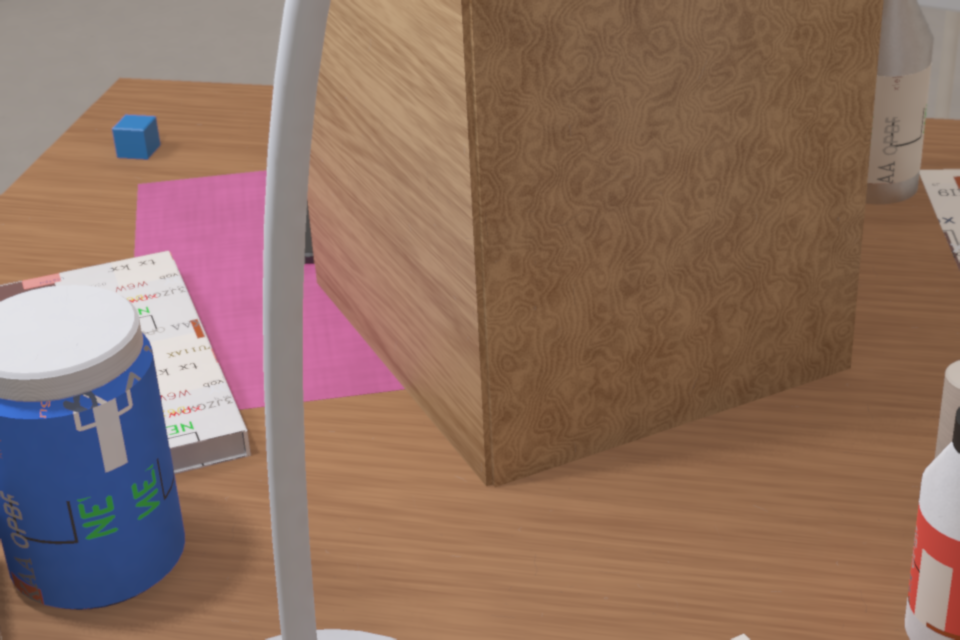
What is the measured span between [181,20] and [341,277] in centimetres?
322.3

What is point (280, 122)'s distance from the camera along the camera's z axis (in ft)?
1.724

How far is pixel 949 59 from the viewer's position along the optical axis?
3157 mm

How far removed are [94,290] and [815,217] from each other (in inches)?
14.25

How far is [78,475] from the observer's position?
714 mm

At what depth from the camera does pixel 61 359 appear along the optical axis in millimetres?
699

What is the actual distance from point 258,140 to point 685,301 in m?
0.469

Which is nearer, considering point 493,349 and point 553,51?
point 553,51

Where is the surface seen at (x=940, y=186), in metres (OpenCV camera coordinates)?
(0.305, -0.088, 1.084)

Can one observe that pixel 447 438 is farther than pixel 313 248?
No

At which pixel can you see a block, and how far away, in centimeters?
(136, 137), 116.3 centimeters

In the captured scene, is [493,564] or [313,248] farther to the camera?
[313,248]

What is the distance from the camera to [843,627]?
0.728 m

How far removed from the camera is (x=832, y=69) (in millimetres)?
798

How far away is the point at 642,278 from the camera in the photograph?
80.6 cm

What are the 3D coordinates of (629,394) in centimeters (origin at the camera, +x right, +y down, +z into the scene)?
(7.7, 3.8, 83.8)

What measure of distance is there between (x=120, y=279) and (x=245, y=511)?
0.763ft

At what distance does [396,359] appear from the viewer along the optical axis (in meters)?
0.905
